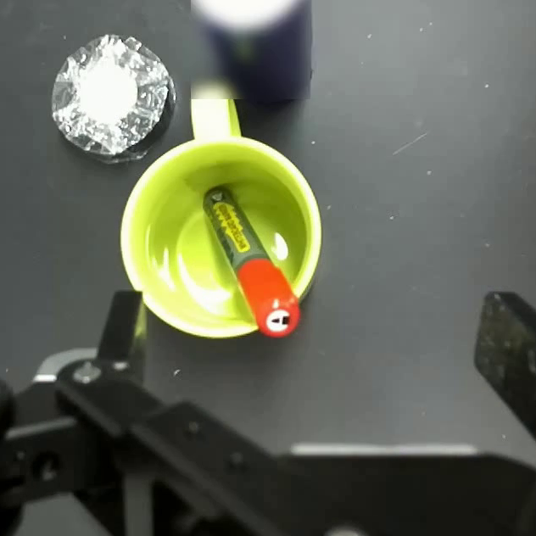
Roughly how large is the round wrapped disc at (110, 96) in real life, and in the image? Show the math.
Real size ≈ 7.1 cm
Edges: (78, 147), (143, 45)
Apparent size = √((143 - 78)² + (147 - 45)²) = 121 px
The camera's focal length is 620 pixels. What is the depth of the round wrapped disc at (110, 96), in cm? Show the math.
Distance from the camera = focal length · real size / apparent size = 620 · 7.1 / 121 = 36.4 cm
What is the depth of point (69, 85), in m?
0.372
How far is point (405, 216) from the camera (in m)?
0.346
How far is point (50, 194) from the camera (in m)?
0.388
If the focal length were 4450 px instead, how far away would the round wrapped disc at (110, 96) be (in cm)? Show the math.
Distance from the camera = focal length · real size / apparent size = 4450 · 7.1 / 121 = 261.1 cm
